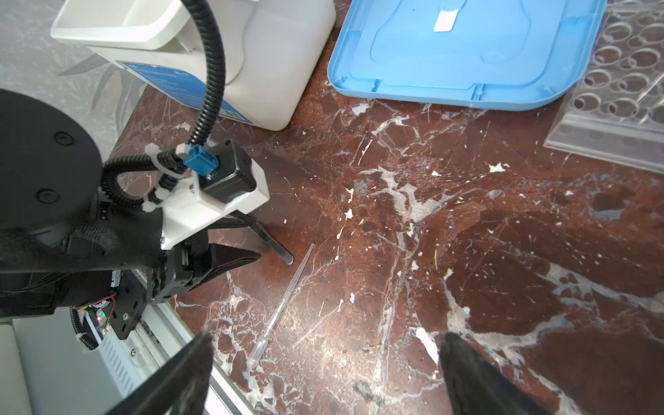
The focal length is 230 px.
[request] Do we move right or left to line up with the lid at [482, 54]?
[reply] right
[request] What's the along-axis gap between the gripper tips and the lid at [482, 54], in millimeters? Just the number.
[reply] 213
[request] vertical distance from gripper axis to the lid at [482, 54] (tool frame), in millimeters?
[reply] up: 112
